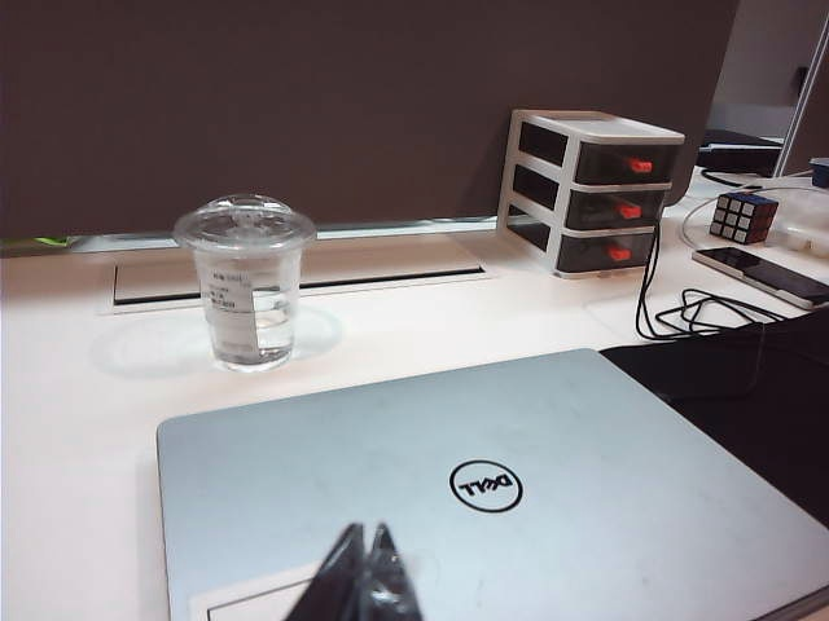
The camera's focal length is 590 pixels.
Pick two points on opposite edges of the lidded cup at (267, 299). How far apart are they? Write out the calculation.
Physical size ≈ 13.0 cm
Edge pixels: (231, 195), (287, 358)
Size in pixels = √((287 - 231)² + (358 - 195)²) = 172 px
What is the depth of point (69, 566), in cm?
27.9
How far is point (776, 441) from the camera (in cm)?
40.2
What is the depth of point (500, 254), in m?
0.715
